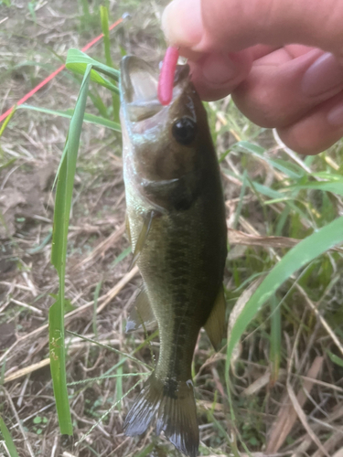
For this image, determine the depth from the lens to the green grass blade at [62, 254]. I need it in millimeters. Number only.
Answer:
149
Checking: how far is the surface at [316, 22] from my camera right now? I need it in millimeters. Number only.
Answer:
150
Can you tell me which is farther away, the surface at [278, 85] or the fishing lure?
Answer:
surface at [278, 85]
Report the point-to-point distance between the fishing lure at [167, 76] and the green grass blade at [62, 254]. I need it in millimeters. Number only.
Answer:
77
